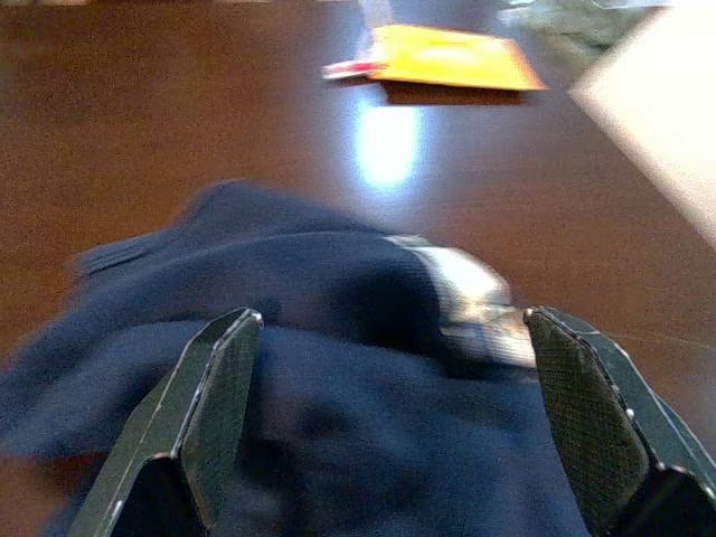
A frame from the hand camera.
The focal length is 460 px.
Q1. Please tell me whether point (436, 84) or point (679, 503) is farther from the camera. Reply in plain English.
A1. Point (436, 84), by depth.

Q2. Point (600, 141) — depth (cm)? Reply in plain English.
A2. 37.1 centimetres.

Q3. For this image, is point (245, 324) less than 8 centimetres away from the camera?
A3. No

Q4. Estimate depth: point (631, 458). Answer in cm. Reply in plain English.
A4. Maybe 6.9 centimetres.

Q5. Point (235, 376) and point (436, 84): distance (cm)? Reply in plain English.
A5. Roughly 36.8 centimetres in a straight line.

